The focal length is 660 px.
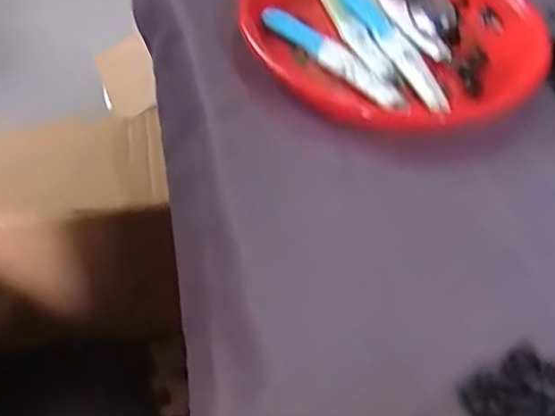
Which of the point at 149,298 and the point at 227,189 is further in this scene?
the point at 149,298

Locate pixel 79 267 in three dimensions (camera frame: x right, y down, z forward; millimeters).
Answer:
(-240, 72, 780)

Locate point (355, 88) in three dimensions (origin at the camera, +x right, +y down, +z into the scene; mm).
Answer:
(62, -96, 532)

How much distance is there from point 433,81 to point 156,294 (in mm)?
459

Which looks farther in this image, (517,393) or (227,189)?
(227,189)

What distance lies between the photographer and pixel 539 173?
493 mm

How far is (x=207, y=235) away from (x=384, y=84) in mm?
194

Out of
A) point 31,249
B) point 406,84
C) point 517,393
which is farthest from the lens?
point 31,249

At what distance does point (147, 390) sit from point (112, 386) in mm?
46

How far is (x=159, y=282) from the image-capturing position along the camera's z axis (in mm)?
829

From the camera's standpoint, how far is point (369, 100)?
52.2 centimetres

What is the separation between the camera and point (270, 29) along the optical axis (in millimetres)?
566

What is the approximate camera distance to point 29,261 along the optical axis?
2.458ft

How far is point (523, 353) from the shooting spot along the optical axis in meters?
0.390

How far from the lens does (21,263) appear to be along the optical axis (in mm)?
748

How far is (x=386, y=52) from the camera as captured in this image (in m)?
0.553

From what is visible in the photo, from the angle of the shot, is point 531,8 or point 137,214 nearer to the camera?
point 531,8

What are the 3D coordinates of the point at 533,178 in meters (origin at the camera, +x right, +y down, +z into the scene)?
(0.187, -0.021, 0.489)

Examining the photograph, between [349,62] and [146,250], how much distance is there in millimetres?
372

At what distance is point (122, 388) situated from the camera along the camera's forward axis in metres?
0.862

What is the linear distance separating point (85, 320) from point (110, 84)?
37.3 cm

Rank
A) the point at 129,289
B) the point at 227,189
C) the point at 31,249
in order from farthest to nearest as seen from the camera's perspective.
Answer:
the point at 129,289 > the point at 31,249 > the point at 227,189

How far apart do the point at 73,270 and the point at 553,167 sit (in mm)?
543
